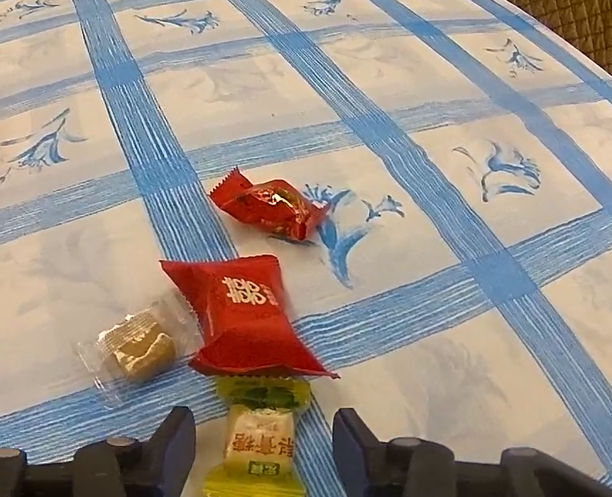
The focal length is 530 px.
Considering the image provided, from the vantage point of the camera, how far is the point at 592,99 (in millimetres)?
358

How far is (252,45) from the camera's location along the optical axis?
0.342 m

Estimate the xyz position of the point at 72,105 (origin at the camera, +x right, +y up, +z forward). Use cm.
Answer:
(-13.6, 8.7, 28.4)

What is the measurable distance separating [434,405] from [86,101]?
0.822 feet

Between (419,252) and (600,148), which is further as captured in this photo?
(600,148)

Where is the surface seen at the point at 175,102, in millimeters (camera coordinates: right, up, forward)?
(-74, 85, 290)

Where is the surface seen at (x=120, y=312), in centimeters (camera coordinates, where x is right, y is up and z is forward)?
(-7.2, -2.4, 19.5)

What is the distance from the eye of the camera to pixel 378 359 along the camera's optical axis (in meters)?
0.194

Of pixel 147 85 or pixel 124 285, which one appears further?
pixel 147 85

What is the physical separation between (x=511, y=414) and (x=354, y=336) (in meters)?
0.068

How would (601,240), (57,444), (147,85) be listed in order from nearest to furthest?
(57,444) → (601,240) → (147,85)

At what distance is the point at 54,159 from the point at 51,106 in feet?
0.174

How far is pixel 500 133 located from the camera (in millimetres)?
304

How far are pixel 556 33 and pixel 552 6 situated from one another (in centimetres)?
4.9

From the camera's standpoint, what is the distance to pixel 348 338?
19.9 centimetres

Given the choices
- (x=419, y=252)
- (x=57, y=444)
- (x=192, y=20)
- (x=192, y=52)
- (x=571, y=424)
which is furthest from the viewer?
(x=192, y=20)

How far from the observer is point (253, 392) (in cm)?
16.9

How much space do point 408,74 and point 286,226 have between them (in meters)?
0.177

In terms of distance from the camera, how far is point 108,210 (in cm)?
23.0

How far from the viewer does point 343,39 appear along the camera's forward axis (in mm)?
360

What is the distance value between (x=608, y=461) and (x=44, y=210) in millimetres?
269

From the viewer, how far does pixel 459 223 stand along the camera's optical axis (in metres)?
0.247

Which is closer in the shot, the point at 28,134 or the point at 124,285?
the point at 124,285
